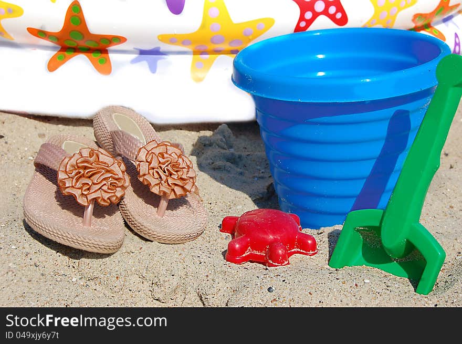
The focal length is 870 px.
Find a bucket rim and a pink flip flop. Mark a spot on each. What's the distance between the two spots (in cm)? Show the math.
Bucket rim: pixel (336, 84), depth ~ 80.8 cm
Pink flip flop: pixel (153, 178), depth ~ 87.0 cm
Offset in the image plane ~ 19.7 cm
Depth offset = 87.0 - 80.8 = 6.2 cm
Distance = sqrt(offset in the image plane**2 + depth offset**2) = sqrt(19.7**2 + 6.2**2) = 20.7 cm
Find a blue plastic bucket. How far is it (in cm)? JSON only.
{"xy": [338, 113], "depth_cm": 83.6}
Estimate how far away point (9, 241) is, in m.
0.87
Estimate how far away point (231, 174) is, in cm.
104.7
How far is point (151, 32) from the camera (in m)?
1.07
